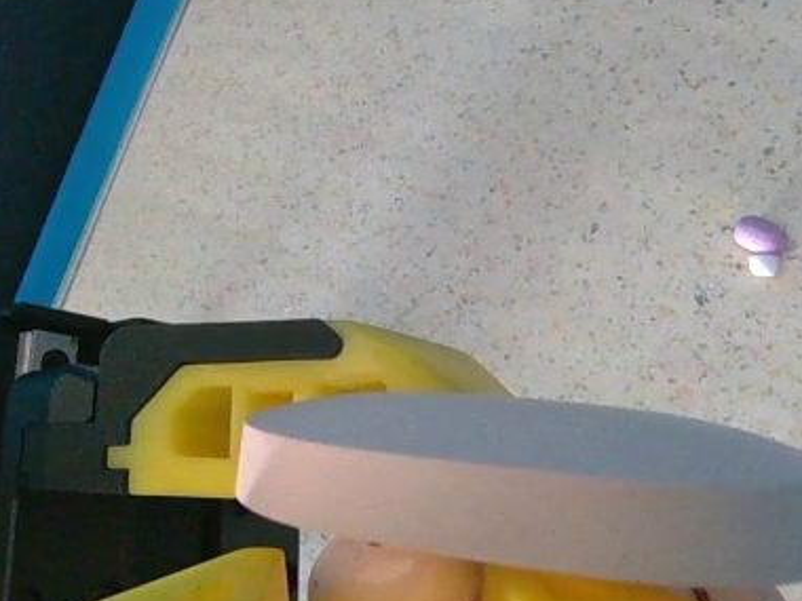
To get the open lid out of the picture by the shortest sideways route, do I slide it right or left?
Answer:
right
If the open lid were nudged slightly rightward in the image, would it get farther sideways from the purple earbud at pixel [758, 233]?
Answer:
no
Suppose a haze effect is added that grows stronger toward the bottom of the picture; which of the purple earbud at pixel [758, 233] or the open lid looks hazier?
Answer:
the open lid
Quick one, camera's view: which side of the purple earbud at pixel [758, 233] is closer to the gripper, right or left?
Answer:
left
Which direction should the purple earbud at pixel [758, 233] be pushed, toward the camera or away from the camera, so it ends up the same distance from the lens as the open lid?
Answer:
toward the camera
